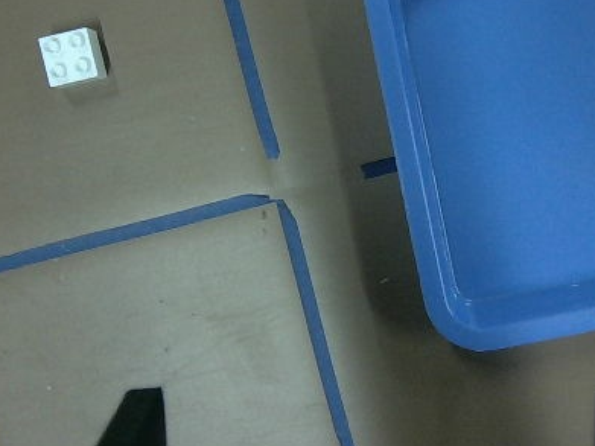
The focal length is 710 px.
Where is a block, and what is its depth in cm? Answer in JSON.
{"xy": [70, 54], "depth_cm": 45.1}
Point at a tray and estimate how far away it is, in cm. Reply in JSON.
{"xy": [594, 58], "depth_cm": 46.3}
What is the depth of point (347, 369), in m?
0.48
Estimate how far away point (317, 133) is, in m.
0.47
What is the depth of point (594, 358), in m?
0.47
